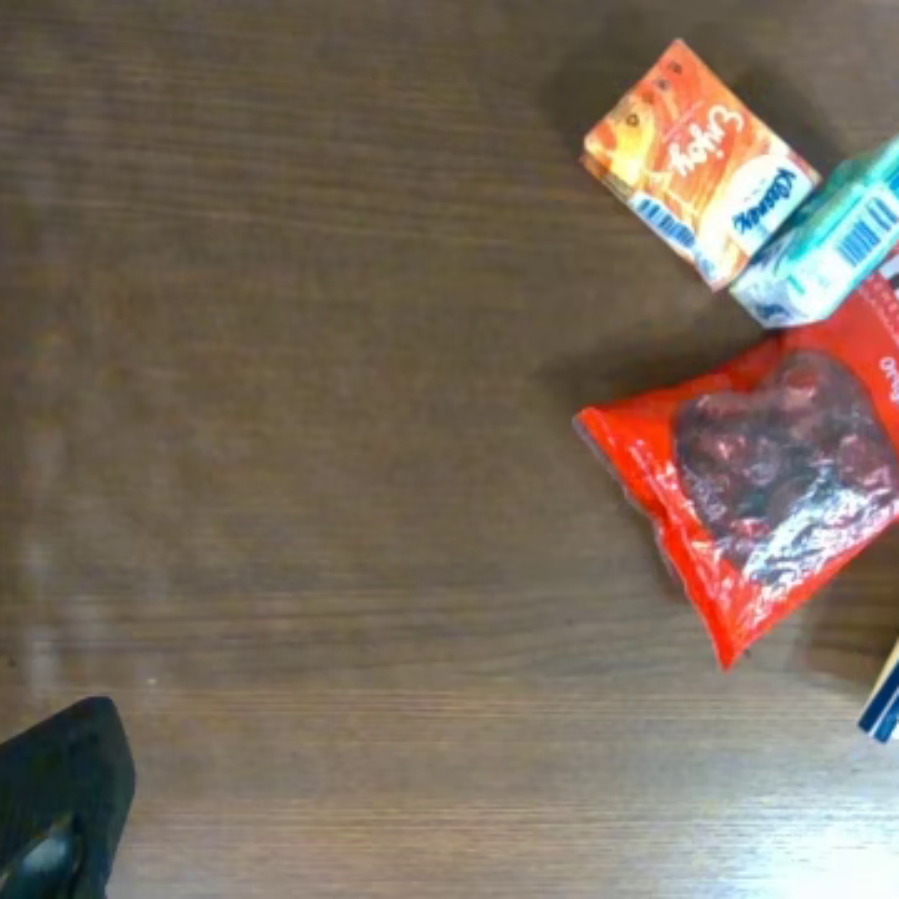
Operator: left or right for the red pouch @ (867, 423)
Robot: Right, judging by the image.
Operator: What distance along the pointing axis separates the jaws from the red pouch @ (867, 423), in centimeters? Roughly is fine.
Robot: Estimated 20 centimeters.
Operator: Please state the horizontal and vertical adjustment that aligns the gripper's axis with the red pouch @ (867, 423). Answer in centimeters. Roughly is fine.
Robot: Move 12 centimeters right and 5 centimeters down.
